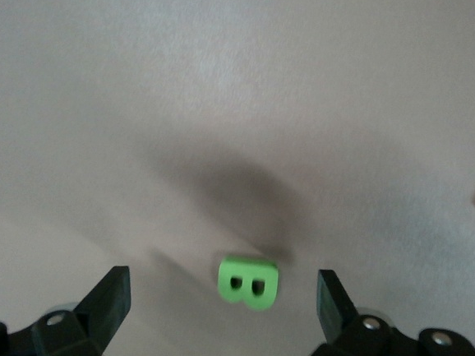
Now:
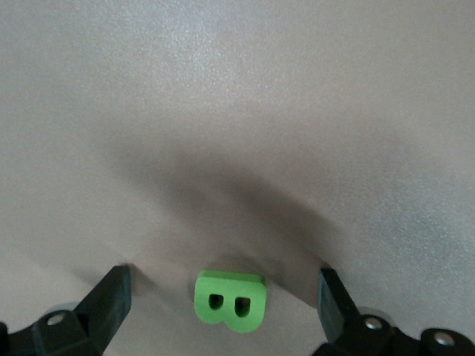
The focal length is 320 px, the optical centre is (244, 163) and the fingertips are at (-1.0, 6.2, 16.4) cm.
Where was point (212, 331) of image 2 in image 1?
[233, 309]
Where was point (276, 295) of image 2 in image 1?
[287, 278]
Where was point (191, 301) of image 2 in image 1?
[214, 283]
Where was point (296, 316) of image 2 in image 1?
[303, 296]
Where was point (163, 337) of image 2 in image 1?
[191, 313]
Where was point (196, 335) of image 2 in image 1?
[219, 311]
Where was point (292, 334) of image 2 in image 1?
[300, 312]
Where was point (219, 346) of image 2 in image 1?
[238, 323]
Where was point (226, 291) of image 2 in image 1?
[245, 274]
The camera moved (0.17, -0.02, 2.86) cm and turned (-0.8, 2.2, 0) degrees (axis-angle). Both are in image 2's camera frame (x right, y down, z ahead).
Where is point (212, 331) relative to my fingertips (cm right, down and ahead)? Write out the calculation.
Match in image 1: (233, 309)
Lens distortion: small
Without the rotation = (233, 309) rotated by (0.8, -2.2, 0) degrees = (221, 304)
Parallax in y = 304 - 331 = -27 px
Pixels from centre = 304 - 163 = 141 px
Depth = (focal length · move down - pixels from centre · move ahead) / parallax = (320 · (-0.02) - 141 · 2.86) / (-27) = (-6.4 - 403.26) / (-27) = -409.66 / (-27) = 15.2 cm
Right of the camera = (x - centre x) · depth / focal length = (212 - 244) · 15.2 / 320 = -1.5 cm
Down from the camera = (y - centre y) · depth / focal length = (331 - 163) · 15.2 / 320 = 8.0 cm
From the fingertips = (right, down, depth) - fingertips = (-1.5, 8.0, 15.2) - (-1.0, 6.2, 16.4) = (-0.5, 1.8, -1.2) cm
Would the fingertips close on that exact spot? maybe
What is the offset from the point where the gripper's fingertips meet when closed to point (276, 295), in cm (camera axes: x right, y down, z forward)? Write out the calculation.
Match in image 1: (287, 278)
Lens distortion: small
Without the rotation = (287, 278) rotated by (0.8, -2.2, 0) degrees = (274, 272)
Parallax in y = 272 - 295 = -23 px
Pixels from centre = 272 - 163 = 109 px
Depth = (focal length · move down - pixels from centre · move ahead) / parallax = (320 · (-0.02) - 109 · 2.86) / (-23) = (-6.4 - 311.74) / (-23) = -318.14 / (-23) = 13.8 cm
Right of the camera = (x - centre x) · depth / focal length = (276 - 244) · 13.8 / 320 = 1.4 cm
Down from the camera = (y - centre y) · depth / focal length = (295 - 163) · 13.8 / 320 = 5.7 cm
From the fingertips = (right, down, depth) - fingertips = (1.4, 5.7, 13.8) - (-1.0, 6.2, 16.4) = (2.4, -0.5, -2.6) cm
Would the fingertips close on that exact spot? maybe
